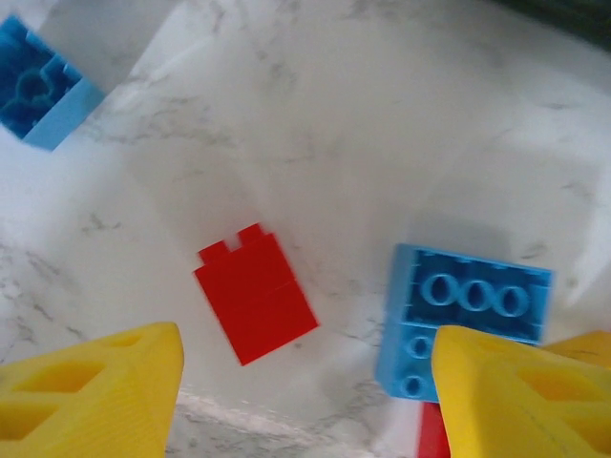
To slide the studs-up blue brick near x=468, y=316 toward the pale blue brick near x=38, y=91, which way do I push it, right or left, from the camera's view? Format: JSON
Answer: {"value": "left"}
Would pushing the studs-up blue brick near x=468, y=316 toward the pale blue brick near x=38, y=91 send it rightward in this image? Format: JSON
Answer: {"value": "no"}
